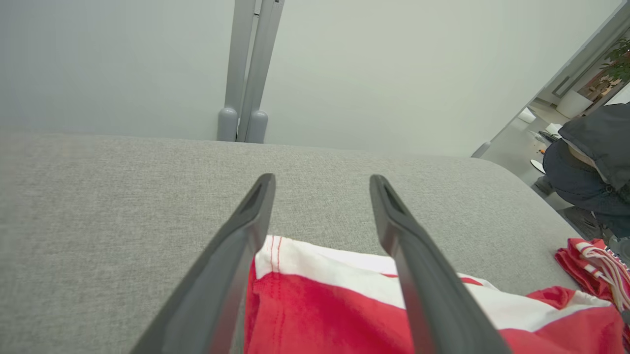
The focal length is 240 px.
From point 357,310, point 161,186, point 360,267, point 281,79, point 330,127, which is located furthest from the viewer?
point 330,127

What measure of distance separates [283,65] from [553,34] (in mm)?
775

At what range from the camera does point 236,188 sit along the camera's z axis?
22.1 centimetres

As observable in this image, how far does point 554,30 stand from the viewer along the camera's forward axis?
2.084ft

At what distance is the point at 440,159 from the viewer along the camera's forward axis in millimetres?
425

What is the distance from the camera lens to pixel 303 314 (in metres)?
0.15

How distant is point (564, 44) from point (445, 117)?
1.323ft

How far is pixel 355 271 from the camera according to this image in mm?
165

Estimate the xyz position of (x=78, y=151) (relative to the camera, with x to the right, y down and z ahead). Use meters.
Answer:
(-0.205, -0.016, 0.199)

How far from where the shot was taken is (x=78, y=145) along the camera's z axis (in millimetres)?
205

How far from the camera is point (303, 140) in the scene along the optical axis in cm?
66.9

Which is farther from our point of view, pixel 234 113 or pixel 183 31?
pixel 234 113

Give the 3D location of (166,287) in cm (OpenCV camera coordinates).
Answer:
(-9.2, 7.3, 14.6)

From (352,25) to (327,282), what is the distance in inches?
19.38

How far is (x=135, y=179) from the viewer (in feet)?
0.64

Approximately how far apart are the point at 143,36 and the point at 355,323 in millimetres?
504

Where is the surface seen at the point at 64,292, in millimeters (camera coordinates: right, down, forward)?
(-141, 69, 126)

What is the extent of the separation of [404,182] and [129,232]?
0.30 meters

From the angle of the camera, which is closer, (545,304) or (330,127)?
(545,304)

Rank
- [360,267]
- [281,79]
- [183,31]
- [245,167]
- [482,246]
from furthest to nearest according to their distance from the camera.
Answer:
[281,79], [183,31], [482,246], [245,167], [360,267]

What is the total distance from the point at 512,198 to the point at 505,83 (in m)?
0.54

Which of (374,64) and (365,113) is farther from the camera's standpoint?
(365,113)

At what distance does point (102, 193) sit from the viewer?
176 millimetres
